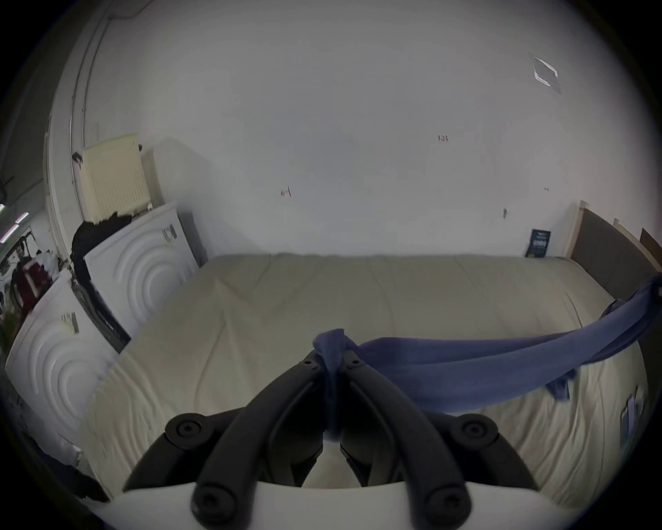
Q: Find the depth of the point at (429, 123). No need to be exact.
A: 53 cm.
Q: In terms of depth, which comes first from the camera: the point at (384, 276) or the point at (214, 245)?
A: The point at (384, 276).
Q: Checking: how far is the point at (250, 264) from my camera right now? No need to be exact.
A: 78 cm.
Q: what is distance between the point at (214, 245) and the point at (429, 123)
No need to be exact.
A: 122 cm.
